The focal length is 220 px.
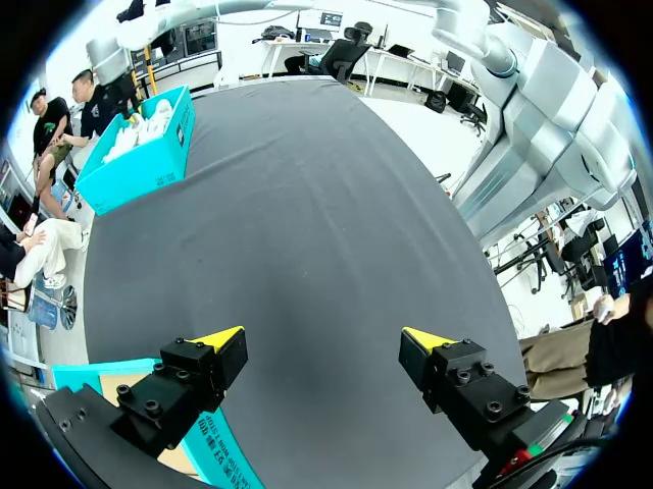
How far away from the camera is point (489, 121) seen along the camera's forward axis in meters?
0.519

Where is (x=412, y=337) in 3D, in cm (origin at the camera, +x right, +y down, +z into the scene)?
(4.4, 4.4, 9.5)

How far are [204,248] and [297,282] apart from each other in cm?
18.6

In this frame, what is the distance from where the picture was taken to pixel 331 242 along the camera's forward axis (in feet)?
1.304

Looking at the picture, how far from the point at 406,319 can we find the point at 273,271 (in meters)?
0.247

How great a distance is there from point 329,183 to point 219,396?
0.452 meters

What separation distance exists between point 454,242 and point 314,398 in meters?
0.442

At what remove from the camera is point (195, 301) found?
31.0 centimetres

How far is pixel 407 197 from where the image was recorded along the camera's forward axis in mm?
486

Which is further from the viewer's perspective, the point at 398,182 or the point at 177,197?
the point at 398,182

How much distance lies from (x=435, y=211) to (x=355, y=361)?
39.5 centimetres

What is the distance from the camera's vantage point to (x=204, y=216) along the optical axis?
0.384 meters

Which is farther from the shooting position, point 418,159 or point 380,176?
point 418,159

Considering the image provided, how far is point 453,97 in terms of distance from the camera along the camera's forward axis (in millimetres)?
3080

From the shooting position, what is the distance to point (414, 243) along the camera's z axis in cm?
42.6

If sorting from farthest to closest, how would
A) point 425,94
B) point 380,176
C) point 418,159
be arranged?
point 425,94 > point 418,159 > point 380,176

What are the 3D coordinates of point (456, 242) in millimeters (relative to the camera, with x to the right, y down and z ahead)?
(316, -16, 448)

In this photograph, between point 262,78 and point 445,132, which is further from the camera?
point 445,132

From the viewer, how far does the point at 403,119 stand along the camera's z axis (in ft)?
7.407

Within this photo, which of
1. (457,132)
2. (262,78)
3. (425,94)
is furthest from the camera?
(425,94)

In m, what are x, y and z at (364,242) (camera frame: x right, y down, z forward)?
(0.077, -0.013, 0.408)

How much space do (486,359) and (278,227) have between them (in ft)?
1.719

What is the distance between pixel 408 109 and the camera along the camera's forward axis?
8.168 feet
